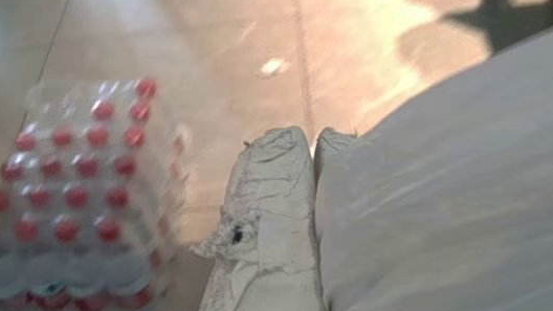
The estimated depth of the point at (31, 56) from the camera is 5.5 feet.
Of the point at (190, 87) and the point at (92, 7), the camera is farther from the point at (92, 7).
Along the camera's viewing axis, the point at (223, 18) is 5.6 feet out.
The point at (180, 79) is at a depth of 5.0 feet.
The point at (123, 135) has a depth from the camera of 3.5 feet.
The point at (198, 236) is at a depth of 3.8 feet.
